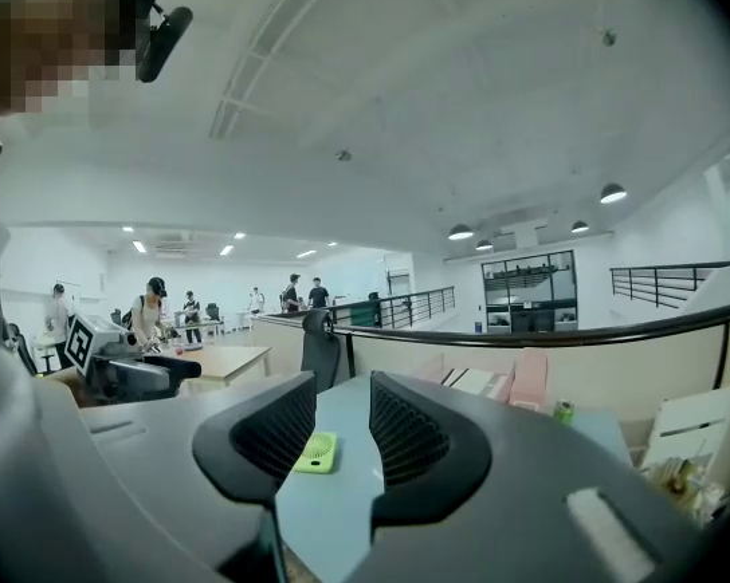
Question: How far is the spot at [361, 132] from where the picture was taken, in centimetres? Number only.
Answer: 241.0

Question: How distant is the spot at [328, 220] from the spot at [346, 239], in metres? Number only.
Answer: 0.505

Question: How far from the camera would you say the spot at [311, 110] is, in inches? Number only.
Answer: 74.9

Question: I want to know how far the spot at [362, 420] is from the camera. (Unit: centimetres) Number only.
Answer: 73.6

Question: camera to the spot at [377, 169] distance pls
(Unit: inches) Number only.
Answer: 130.1

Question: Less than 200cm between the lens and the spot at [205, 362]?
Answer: Yep.

